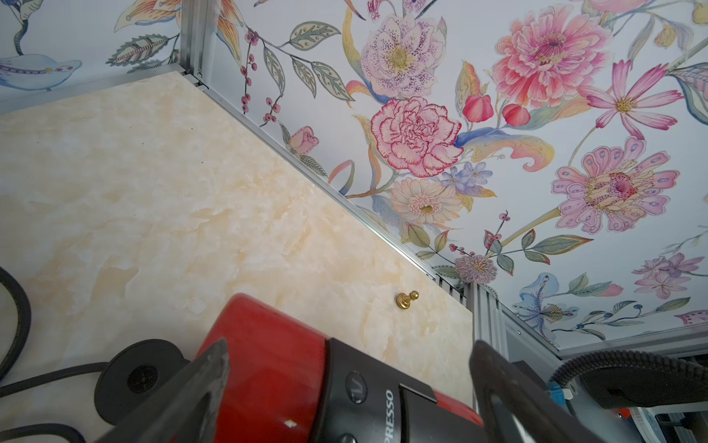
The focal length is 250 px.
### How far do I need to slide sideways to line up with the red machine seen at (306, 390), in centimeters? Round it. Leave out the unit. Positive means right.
-2

